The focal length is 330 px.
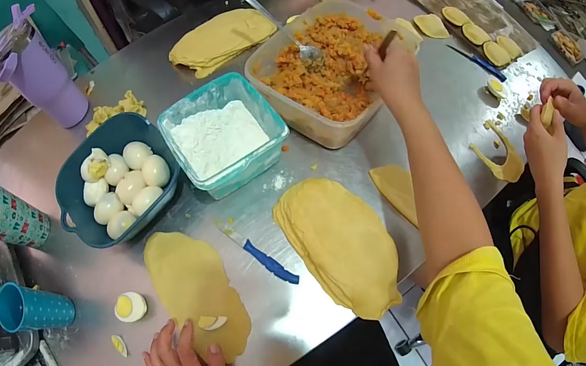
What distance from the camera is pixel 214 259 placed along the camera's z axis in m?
0.428

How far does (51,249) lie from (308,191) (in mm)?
441

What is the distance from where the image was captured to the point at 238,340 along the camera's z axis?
39.1cm

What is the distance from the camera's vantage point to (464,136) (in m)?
0.537

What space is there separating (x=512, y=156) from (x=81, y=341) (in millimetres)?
807

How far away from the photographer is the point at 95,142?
1.396 ft

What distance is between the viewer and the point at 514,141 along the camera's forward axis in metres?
0.539

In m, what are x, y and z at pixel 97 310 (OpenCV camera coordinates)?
(-0.298, 0.181, 0.399)

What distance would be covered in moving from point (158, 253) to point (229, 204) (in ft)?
0.417

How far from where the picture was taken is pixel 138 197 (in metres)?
0.440

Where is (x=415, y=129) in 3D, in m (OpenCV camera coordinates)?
(0.141, -0.065, 0.357)

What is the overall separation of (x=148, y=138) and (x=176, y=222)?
0.141 m

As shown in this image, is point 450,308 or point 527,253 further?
point 527,253

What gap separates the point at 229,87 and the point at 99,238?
29.3 cm

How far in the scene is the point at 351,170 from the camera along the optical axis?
490 mm

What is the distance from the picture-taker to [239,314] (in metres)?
0.403

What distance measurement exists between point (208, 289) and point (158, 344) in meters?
0.104

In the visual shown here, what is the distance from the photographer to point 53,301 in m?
0.345

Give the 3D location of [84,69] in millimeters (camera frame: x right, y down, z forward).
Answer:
(-688, -416, 891)
